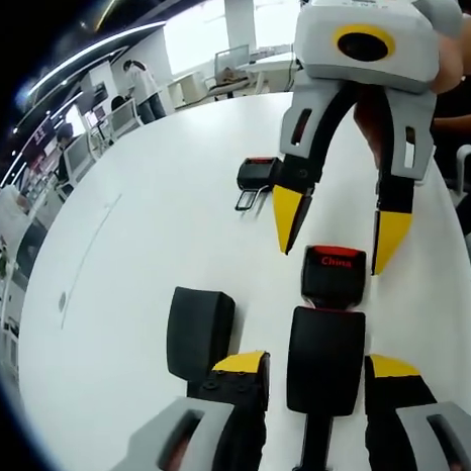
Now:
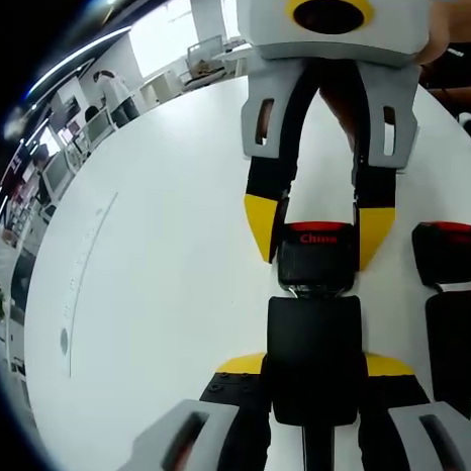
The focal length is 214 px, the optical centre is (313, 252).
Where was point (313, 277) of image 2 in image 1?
moved
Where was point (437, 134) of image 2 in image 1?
hidden
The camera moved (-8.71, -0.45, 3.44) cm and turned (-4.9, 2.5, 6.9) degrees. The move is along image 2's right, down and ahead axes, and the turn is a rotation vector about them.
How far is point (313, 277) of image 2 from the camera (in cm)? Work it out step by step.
In image 1: it moved, so can't triangulate
Depth by eye ≈ 12.9 cm
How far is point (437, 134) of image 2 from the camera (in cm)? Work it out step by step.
In image 1: hidden, so can't triangulate
Depth by eye ≈ 24.6 cm
